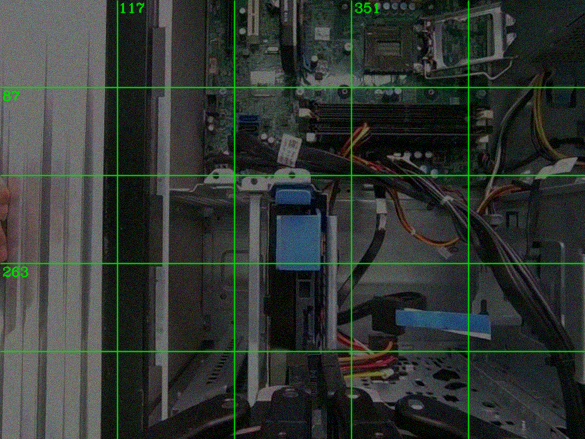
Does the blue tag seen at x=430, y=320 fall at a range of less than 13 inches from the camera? yep
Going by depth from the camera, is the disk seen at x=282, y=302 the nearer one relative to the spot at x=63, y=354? yep
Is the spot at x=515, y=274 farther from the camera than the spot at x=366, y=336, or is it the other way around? the spot at x=366, y=336
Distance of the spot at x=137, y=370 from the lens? 6.1 inches
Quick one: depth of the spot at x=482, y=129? 11.6 inches
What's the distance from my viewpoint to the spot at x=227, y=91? 12.3 inches
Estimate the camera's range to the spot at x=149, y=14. 6.3 inches
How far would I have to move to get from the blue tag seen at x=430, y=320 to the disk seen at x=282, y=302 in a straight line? 2.7 inches
